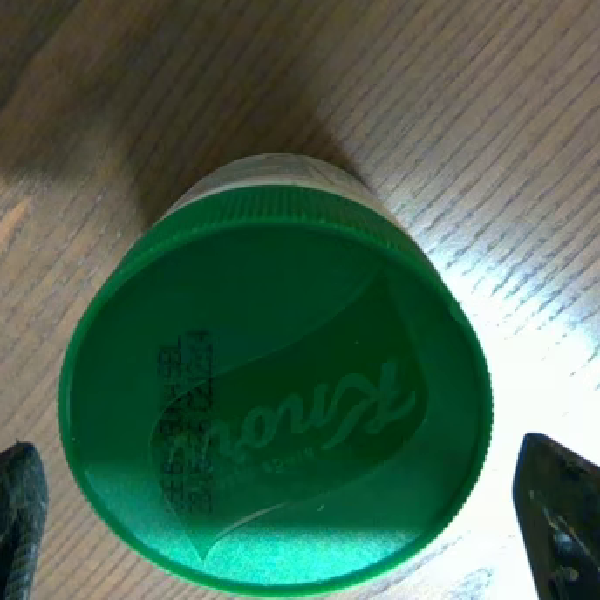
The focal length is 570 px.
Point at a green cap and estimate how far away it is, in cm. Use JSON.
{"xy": [278, 398], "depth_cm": 8.6}
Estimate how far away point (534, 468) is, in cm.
9.0
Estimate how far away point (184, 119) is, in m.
0.15
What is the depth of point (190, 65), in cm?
14.9
